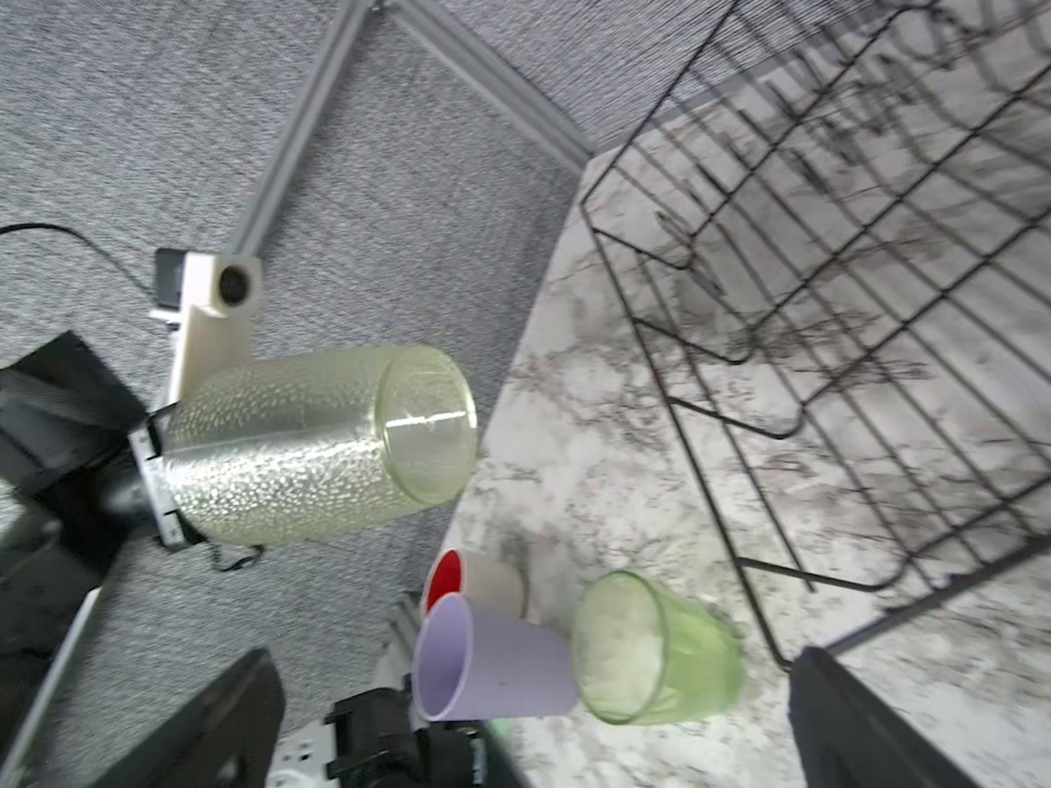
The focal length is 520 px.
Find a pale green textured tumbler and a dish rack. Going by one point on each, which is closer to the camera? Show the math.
Pale green textured tumbler: pixel (657, 658), depth ~ 31.9 cm
Dish rack: pixel (941, 207), depth ~ 35.5 cm
Comparison: 31.9 < 35.5
Closer: pale green textured tumbler
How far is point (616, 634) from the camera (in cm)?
34.0
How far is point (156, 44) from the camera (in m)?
0.614
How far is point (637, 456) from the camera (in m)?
0.504
